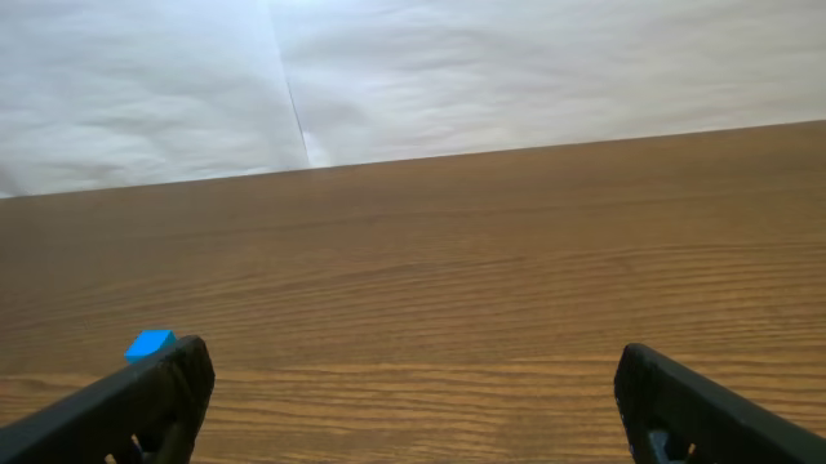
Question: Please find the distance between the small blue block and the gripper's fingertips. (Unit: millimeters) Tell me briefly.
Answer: Looks like 322 millimeters.

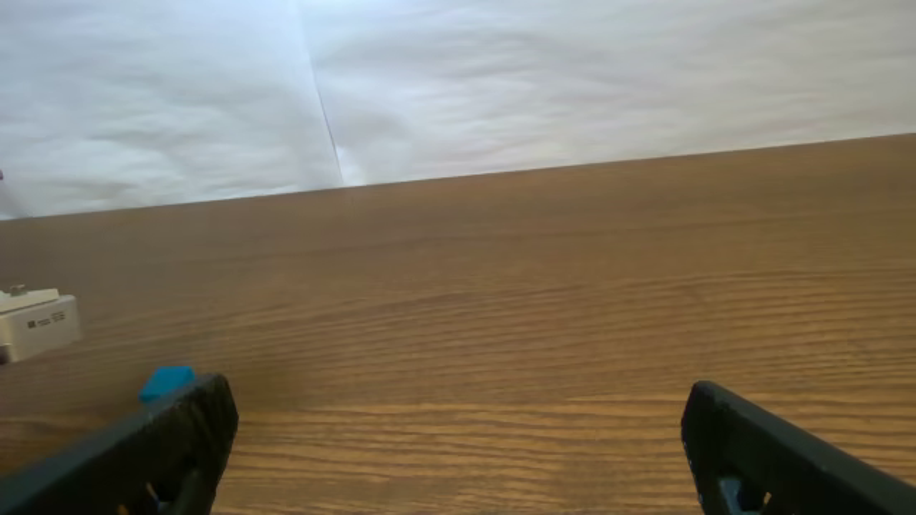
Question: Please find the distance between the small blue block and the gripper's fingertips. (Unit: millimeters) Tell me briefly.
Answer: Looks like 322 millimeters.

